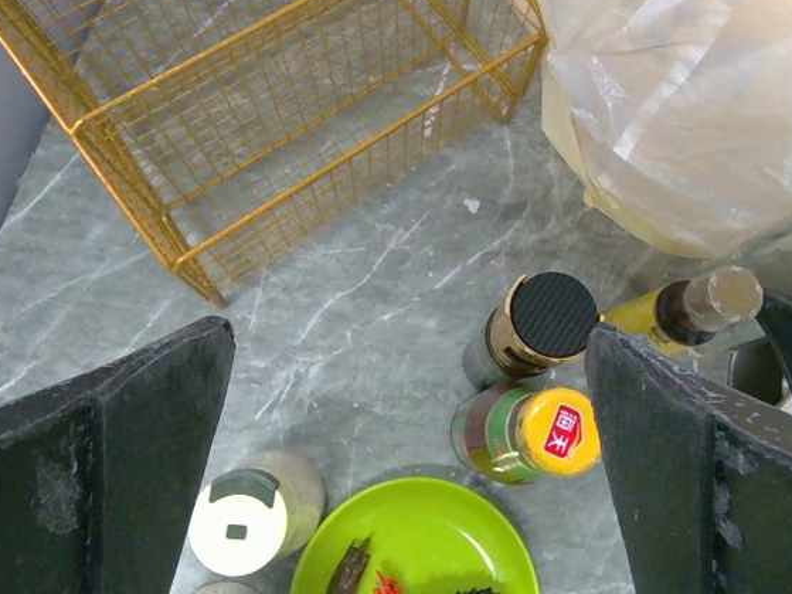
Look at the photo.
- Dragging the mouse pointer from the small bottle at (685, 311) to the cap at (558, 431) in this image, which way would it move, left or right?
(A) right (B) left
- B
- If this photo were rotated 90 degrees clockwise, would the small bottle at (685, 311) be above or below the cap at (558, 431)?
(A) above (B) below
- B
